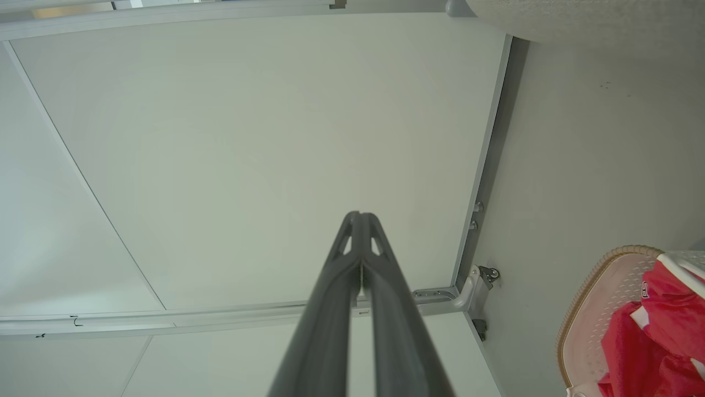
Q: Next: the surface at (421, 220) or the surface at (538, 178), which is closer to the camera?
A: surface at (538, 178)
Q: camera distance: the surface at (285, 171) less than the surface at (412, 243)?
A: Yes.
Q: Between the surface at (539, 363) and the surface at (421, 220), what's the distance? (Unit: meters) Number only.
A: 0.507
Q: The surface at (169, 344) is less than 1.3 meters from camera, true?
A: Yes.
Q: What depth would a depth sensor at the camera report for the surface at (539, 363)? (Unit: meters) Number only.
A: 0.710
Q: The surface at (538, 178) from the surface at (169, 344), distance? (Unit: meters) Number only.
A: 1.278
